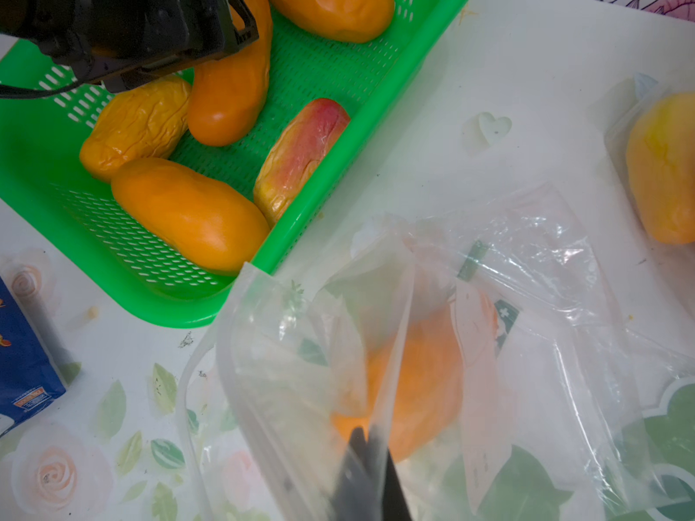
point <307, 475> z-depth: 9.9 centimetres
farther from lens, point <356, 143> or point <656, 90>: Point <656, 90>
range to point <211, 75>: 28.0 centimetres
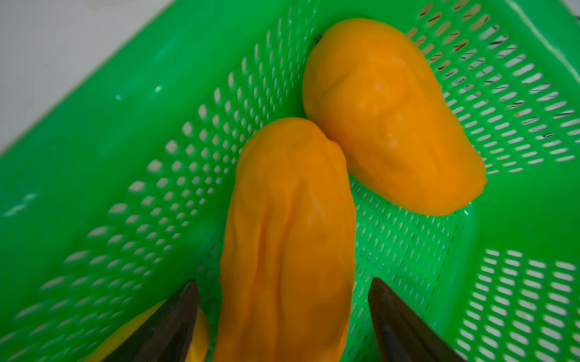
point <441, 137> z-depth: 11.8 centimetres
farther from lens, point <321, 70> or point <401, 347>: Point <321, 70>
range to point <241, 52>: 7.4 centimetres
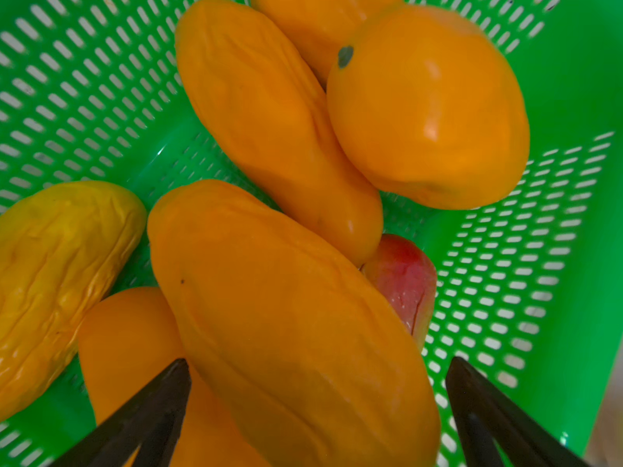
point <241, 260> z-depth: 8.7 centimetres
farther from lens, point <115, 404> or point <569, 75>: Point <569, 75>
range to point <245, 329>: 8.1 centimetres
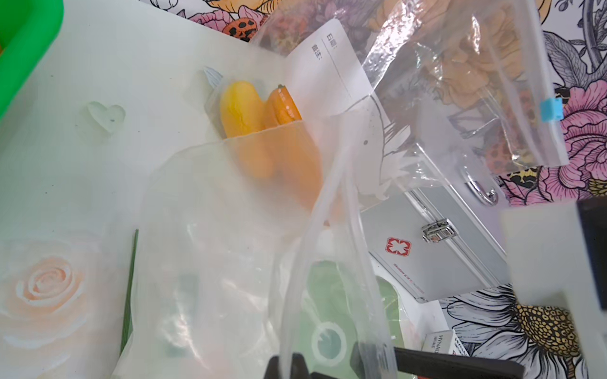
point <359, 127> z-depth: 31.7 centimetres
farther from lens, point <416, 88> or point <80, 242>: Point <416, 88>
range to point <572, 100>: 53.0 centimetres
